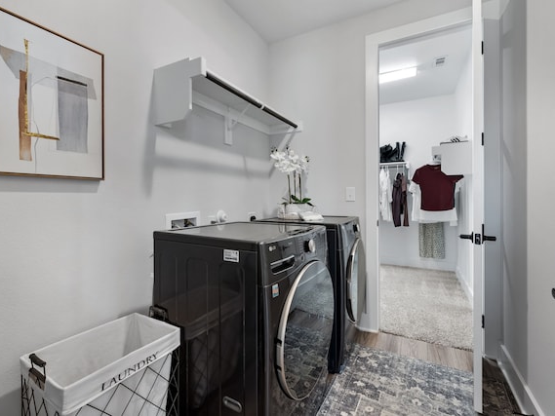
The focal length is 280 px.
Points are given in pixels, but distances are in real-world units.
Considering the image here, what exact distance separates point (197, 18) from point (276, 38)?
1018mm

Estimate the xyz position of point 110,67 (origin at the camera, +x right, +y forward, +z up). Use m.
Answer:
(-0.78, 1.26, 0.65)

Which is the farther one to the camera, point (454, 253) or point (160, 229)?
point (454, 253)

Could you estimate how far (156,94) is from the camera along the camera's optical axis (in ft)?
4.84

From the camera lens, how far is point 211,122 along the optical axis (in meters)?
1.90

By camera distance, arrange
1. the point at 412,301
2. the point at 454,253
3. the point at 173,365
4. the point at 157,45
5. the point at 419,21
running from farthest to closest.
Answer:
the point at 454,253
the point at 412,301
the point at 419,21
the point at 157,45
the point at 173,365

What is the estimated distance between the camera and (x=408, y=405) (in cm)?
146

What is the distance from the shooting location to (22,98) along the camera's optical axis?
3.12 ft

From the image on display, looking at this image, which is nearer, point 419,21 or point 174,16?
point 174,16

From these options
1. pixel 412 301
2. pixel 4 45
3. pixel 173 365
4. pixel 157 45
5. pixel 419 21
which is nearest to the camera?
pixel 4 45

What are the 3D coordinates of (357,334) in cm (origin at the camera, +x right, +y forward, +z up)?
(64, 224, -102)

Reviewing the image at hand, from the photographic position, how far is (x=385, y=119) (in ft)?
15.0

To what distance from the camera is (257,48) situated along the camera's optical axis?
2489 mm

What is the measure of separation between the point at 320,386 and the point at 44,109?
172 cm

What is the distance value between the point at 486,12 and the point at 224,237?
2.37m

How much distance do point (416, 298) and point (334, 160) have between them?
1.82 meters

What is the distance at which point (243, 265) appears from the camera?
0.98 meters

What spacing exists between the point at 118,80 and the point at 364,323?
237 cm

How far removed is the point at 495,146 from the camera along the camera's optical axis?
1922 mm

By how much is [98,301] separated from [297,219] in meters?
1.31

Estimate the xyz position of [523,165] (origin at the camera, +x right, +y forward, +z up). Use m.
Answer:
(1.33, 1.54, 0.23)

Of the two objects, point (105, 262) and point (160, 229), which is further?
point (160, 229)

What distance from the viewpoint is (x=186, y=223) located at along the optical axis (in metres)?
1.68
